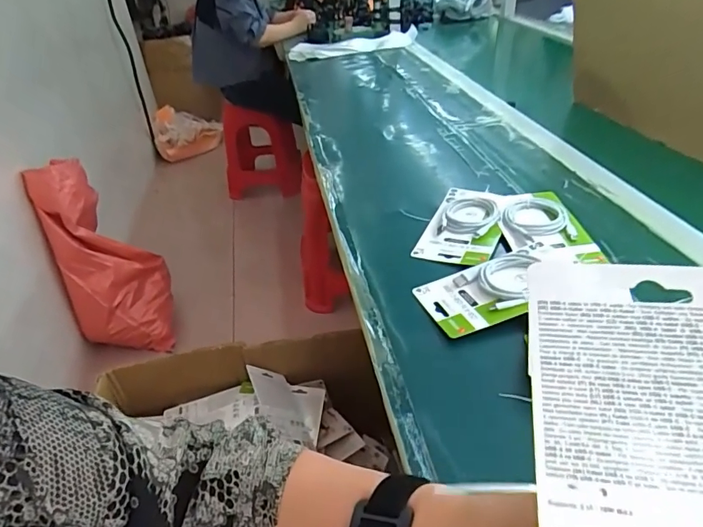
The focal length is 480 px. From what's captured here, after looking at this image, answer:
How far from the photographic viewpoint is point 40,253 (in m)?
1.38

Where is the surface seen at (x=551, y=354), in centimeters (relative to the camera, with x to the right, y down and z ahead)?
(8.6, 4.0, 21.3)

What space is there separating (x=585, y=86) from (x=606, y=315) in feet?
4.47

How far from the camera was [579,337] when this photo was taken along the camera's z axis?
0.21 metres

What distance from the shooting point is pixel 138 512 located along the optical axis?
0.27m

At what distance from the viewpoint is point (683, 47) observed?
115.2 cm

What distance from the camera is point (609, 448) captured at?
197 millimetres

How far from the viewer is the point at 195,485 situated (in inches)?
11.52

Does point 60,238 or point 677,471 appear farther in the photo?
point 60,238

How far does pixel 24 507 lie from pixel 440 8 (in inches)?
82.55

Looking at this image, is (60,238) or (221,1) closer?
(60,238)

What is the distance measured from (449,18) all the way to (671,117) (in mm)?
901

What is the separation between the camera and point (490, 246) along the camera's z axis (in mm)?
638

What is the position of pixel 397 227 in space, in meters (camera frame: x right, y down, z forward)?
(0.067, -0.053, 0.710)

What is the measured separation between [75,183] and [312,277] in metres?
0.80

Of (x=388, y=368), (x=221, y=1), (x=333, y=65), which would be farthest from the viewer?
(x=221, y=1)

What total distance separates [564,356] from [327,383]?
0.78 meters

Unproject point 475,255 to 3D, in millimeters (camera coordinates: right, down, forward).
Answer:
(158, -10, 626)

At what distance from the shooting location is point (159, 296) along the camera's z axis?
62.52 inches

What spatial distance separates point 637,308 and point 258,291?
2.17 metres

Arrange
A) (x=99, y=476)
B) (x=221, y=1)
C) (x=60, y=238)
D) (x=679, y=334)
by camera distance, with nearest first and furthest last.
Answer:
(x=679, y=334), (x=99, y=476), (x=60, y=238), (x=221, y=1)

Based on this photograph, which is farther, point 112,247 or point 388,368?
point 112,247

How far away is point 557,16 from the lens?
1.76 m
